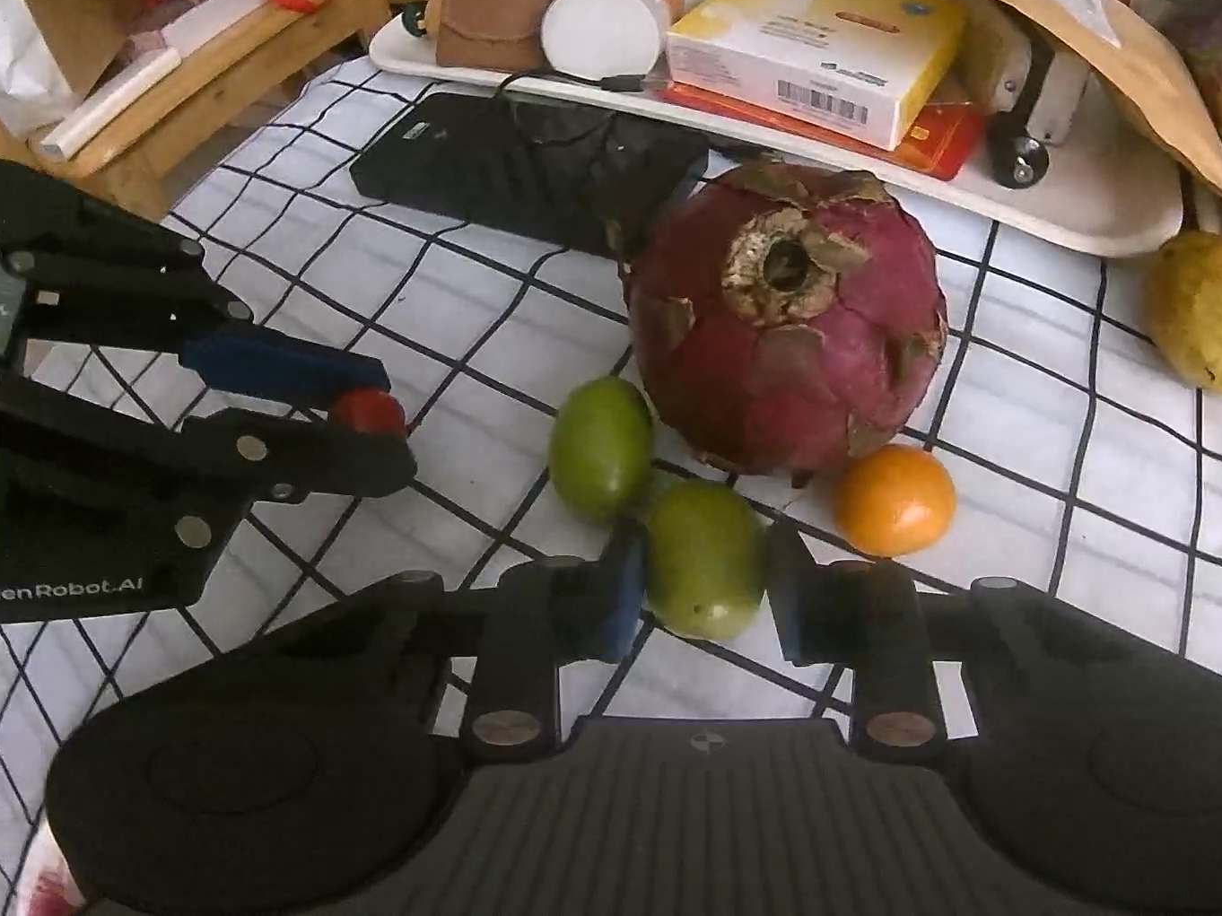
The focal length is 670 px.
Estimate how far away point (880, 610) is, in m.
0.085
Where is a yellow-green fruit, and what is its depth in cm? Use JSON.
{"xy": [1219, 302], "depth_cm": 16.5}
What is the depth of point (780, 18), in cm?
26.6
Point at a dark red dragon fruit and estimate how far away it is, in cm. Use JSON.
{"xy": [786, 302], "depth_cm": 13.0}
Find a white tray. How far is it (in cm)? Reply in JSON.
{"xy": [1110, 196], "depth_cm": 24.1}
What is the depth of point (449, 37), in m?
0.276
